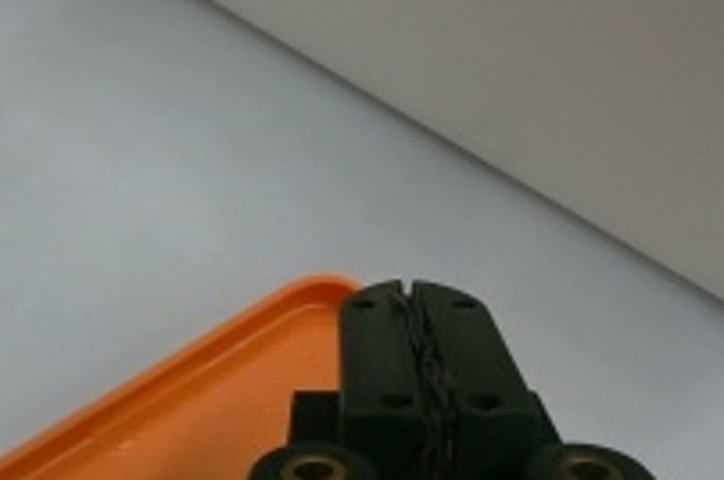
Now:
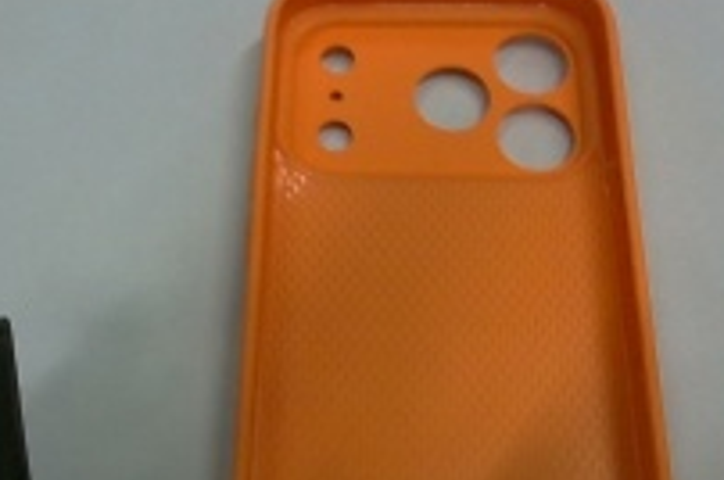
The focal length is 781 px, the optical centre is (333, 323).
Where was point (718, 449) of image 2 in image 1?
out of view
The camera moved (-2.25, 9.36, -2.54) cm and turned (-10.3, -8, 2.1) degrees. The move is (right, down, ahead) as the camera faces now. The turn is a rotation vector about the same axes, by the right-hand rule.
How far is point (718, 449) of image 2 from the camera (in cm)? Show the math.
In image 1: out of view, so can't triangulate
Estimated depth ≈ 14.4 cm
